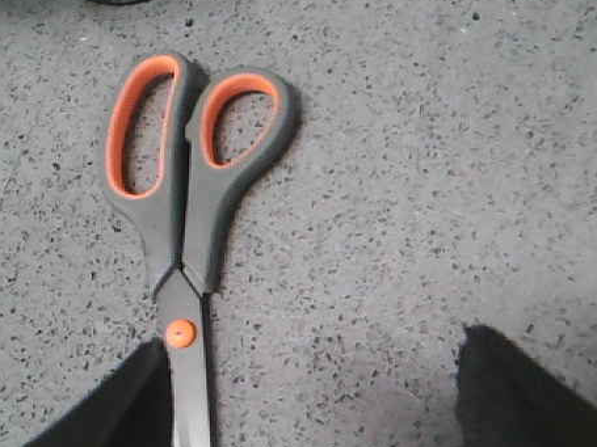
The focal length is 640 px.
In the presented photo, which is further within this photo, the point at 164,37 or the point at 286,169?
the point at 164,37

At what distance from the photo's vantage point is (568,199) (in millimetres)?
223

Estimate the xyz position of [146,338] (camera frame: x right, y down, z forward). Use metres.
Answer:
(-0.054, 0.041, 0.233)

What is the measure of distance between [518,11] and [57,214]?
0.672 ft

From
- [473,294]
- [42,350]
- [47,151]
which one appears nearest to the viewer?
[473,294]

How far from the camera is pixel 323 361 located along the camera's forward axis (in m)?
0.217

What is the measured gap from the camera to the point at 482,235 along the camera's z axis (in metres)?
0.224

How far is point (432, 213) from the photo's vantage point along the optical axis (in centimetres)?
23.1

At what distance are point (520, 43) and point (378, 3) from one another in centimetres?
6.3

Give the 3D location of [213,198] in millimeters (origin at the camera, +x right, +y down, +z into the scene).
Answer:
(-32, -9, 239)

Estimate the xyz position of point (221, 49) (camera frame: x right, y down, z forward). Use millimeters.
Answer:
(-34, -77, 282)

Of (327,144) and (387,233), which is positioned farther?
(327,144)

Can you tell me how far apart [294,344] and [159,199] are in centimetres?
7.5

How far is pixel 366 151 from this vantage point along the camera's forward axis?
247 mm

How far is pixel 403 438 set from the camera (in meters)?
0.203

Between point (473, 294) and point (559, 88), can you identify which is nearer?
point (473, 294)

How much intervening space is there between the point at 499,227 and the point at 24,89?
215 mm

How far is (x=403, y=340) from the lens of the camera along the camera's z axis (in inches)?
8.44

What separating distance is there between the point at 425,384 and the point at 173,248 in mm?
100

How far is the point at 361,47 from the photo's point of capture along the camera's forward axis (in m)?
0.268

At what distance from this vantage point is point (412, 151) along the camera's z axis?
243mm

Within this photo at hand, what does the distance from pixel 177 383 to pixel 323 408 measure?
0.050 m

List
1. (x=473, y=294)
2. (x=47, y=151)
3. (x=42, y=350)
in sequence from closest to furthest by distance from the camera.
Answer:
(x=473, y=294) < (x=42, y=350) < (x=47, y=151)
